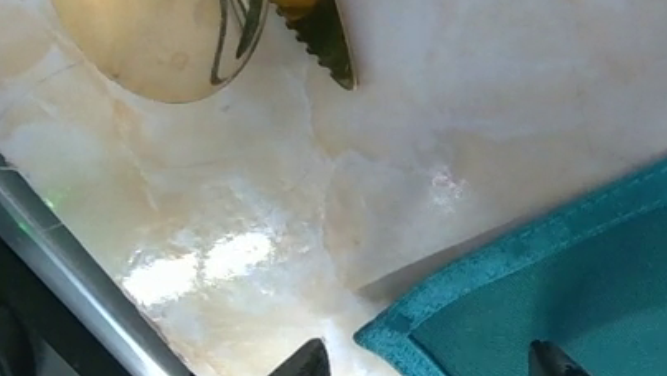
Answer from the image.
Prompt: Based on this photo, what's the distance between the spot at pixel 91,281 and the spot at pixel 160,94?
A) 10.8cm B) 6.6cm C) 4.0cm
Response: B) 6.6cm

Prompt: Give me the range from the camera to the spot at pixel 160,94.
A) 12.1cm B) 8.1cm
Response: A) 12.1cm

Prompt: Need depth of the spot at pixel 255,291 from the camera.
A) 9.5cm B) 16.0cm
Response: B) 16.0cm

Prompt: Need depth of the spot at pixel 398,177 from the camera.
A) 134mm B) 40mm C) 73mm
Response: A) 134mm

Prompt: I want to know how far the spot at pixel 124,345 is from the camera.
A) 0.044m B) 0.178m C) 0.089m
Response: B) 0.178m

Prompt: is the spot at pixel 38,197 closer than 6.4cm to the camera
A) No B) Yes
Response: A) No

